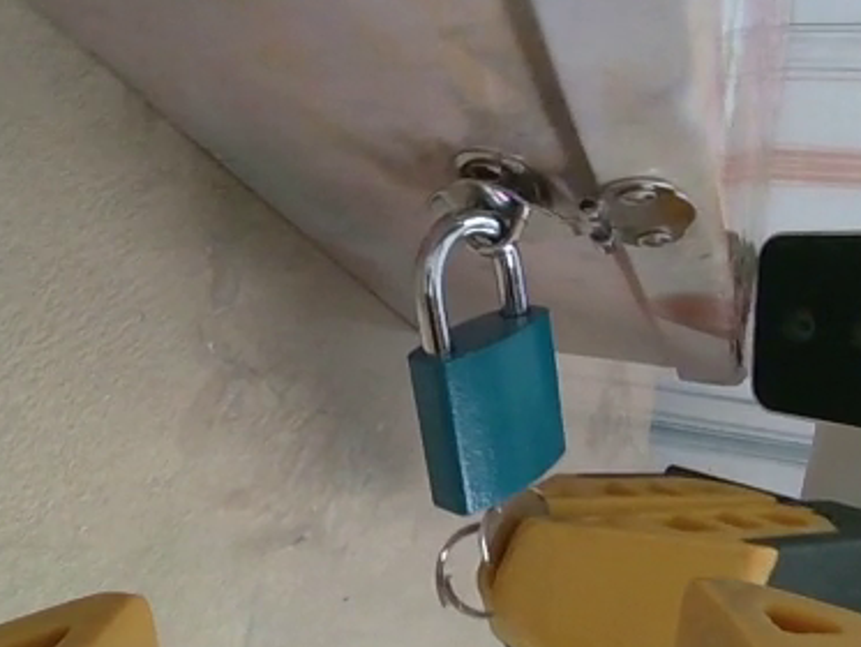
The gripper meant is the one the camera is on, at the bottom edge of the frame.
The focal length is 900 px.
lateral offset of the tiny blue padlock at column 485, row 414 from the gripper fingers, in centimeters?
1.1 cm to the right.
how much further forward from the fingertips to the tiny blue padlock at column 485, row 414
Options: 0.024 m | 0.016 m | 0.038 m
0.038 m
